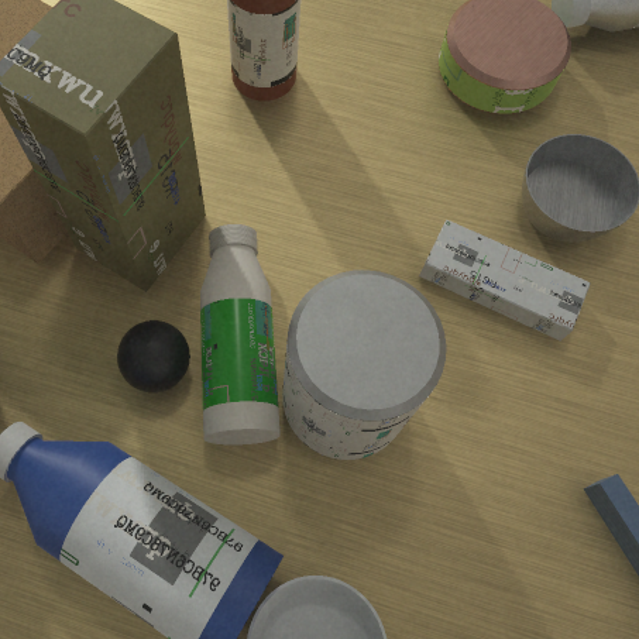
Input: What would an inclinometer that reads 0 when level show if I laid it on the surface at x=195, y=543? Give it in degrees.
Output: 23°
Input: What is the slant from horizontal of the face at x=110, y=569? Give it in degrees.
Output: 38°
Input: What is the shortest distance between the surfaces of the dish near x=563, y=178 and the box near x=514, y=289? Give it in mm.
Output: 24 mm
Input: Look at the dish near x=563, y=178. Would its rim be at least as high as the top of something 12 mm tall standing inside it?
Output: Yes
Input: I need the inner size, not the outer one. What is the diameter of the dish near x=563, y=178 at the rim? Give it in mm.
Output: 69 mm
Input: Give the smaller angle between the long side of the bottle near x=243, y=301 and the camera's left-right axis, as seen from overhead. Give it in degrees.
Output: 85°
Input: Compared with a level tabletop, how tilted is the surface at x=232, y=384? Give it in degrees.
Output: 10°
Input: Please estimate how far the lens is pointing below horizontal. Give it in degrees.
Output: 69°
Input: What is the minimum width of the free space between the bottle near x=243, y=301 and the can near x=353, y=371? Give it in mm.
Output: 3 mm
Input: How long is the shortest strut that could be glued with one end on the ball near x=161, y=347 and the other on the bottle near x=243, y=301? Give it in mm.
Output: 7 mm
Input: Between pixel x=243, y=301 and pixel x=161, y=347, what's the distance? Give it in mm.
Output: 53 mm
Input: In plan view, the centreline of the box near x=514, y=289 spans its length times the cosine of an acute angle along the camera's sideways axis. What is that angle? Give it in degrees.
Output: 26°
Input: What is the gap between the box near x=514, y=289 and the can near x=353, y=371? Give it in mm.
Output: 58 mm
